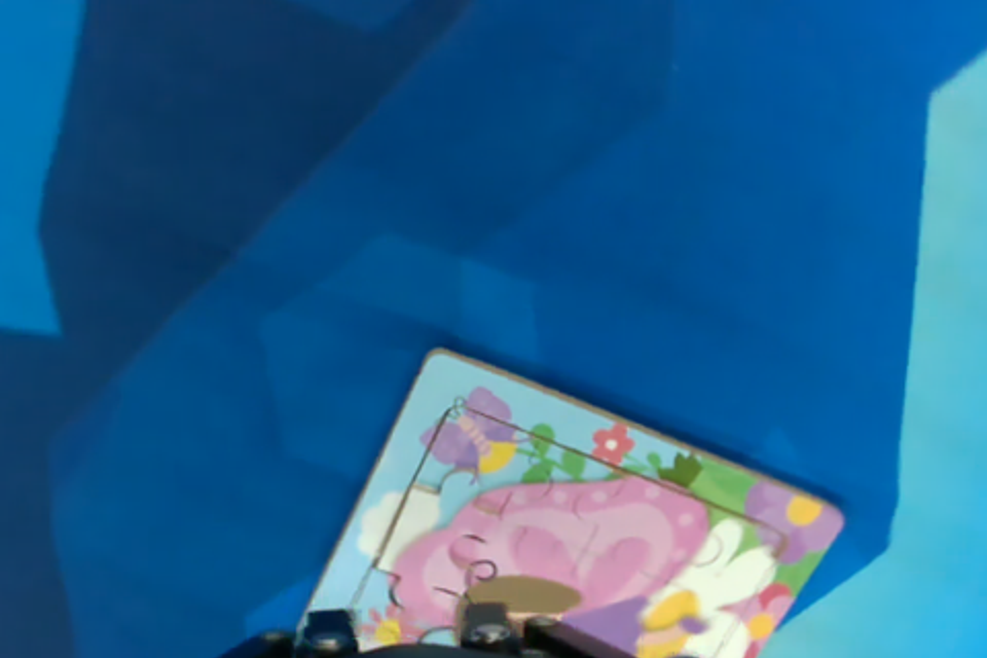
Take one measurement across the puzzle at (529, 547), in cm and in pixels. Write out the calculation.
True size ≈ 14.9 cm
Endpoints: (368, 483), (764, 642)
Size in pixels = √((764 − 368)² + (642 − 483)²) = 427 px
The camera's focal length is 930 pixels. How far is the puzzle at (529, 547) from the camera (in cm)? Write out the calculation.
Depth = focal length × true size / size in pixels = 930 × 14.9 / 427 = 32.5 cm
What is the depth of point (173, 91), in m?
0.247
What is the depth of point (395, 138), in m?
0.255
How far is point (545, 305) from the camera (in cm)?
27.5
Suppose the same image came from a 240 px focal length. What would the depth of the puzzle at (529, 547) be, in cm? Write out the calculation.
Depth = focal length × true size / size in pixels = 240 × 14.9 / 427 = 8.4 cm
